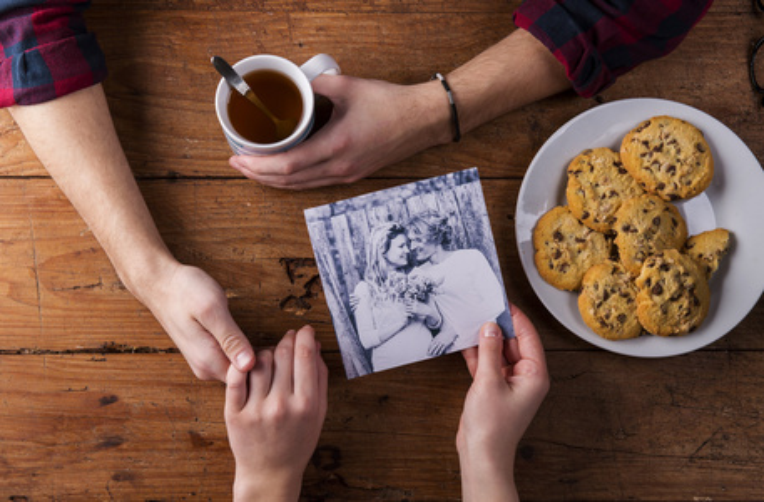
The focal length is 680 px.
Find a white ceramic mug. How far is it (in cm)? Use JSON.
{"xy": [298, 81], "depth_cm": 52.1}
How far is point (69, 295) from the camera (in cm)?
59.9
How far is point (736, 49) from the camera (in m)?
0.62
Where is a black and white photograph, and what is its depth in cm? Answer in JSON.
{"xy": [408, 271], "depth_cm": 58.4}
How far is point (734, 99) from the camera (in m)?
0.62
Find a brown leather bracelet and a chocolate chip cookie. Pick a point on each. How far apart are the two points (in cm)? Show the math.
Brown leather bracelet: pixel (453, 107), depth ≈ 57.7 cm
Chocolate chip cookie: pixel (667, 158), depth ≈ 56.8 cm
Difference across the image ≈ 18.3 cm
Depth difference = 57.7 - 56.8 = 0.9 cm
Total distance = √(difference across the image² + depth difference²) = √(18.3² + 0.9²) = 18.3 cm
